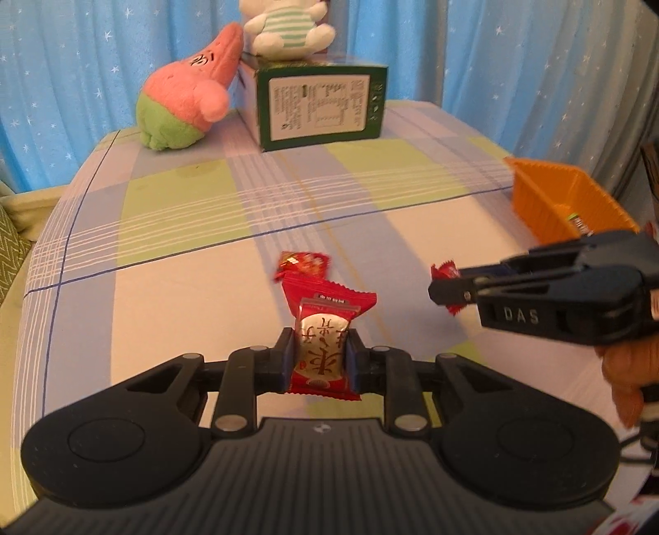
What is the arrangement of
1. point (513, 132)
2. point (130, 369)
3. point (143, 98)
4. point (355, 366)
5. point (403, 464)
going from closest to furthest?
point (403, 464) < point (355, 366) < point (130, 369) < point (143, 98) < point (513, 132)

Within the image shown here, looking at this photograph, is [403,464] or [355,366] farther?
[355,366]

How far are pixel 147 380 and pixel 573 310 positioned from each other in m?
0.148

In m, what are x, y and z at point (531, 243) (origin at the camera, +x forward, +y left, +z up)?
(0.326, -0.267, 0.021)

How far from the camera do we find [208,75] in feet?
1.317

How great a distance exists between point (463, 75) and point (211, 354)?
0.924 meters

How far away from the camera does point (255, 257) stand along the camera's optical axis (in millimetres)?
284

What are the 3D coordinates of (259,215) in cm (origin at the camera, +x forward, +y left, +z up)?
(32.4, 6.6, 4.8)

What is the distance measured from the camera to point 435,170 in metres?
0.421

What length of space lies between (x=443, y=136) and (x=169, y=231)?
49.9 cm

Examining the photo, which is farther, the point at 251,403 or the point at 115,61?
the point at 115,61

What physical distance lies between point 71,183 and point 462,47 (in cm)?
95.6

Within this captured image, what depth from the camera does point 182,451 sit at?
4.8 cm

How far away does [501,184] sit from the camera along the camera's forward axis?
0.415m

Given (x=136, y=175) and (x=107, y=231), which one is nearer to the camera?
(x=107, y=231)

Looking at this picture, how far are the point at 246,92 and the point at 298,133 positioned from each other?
114 millimetres

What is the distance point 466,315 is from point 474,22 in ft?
2.672

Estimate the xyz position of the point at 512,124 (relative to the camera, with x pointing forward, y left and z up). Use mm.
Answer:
(787, -620, 441)

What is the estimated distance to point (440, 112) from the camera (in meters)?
0.638

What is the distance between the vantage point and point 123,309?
231mm

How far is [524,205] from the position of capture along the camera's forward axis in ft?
1.115

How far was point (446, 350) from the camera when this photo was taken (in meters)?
0.226

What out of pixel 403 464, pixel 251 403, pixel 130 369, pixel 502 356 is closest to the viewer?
pixel 403 464
